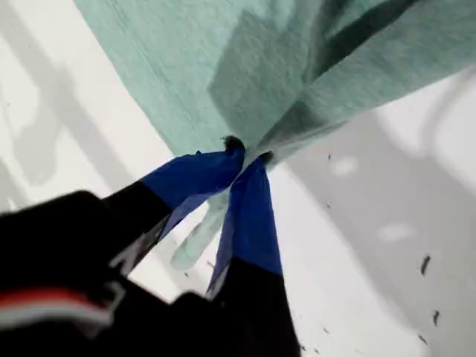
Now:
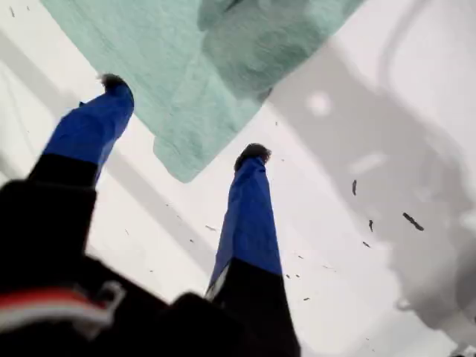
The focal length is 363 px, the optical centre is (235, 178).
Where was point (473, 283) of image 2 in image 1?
out of view
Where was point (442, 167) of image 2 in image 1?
out of view
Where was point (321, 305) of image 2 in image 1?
out of view
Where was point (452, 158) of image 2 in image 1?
out of view
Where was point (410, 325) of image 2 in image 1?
out of view
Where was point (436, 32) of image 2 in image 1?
out of view
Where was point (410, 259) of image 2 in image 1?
out of view
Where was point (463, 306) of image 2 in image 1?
out of view
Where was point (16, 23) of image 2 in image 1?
out of view
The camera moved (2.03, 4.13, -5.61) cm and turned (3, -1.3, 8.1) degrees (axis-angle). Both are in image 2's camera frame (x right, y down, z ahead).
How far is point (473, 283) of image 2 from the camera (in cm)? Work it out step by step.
Same point in image 1: out of view, so can't triangulate
Depth by eye ~ 22.0 cm
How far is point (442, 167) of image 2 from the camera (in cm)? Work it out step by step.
Same point in image 1: out of view, so can't triangulate
Depth by eye ~ 19.1 cm
